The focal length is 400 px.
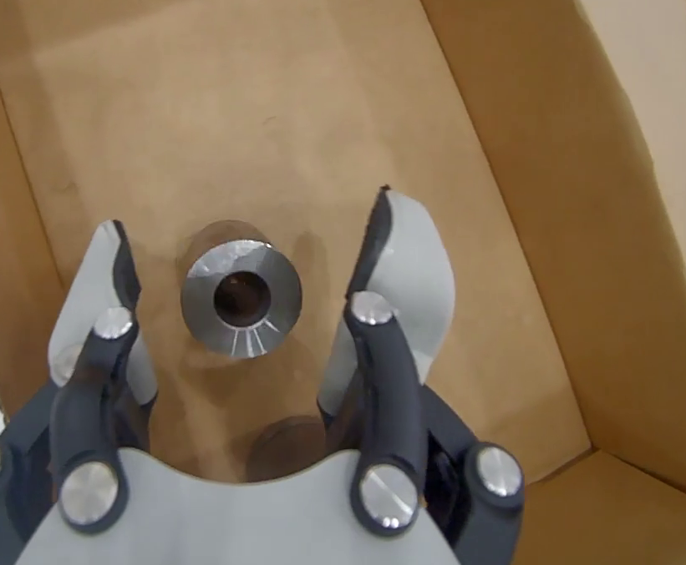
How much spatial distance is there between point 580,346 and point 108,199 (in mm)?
213

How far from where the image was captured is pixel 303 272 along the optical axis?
0.17 m

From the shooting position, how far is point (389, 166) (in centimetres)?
18.2

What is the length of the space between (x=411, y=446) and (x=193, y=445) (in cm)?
12.6

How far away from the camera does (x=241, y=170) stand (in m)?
0.16

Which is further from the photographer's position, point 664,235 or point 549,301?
point 549,301

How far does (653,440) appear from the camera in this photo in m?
0.18

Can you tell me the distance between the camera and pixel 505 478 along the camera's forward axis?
7.9 centimetres

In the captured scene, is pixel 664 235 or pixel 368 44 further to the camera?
pixel 368 44

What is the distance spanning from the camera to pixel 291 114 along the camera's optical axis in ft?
0.55

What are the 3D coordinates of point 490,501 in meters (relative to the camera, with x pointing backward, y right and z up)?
(-0.075, 0.023, -0.035)

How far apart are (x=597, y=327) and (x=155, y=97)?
0.685 feet

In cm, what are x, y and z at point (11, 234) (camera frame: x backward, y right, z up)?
(-11.7, -11.5, 1.5)

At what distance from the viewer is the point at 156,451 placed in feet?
0.53

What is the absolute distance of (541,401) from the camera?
20.9cm

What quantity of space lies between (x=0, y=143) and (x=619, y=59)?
0.739 ft

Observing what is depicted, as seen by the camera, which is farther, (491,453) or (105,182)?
(105,182)
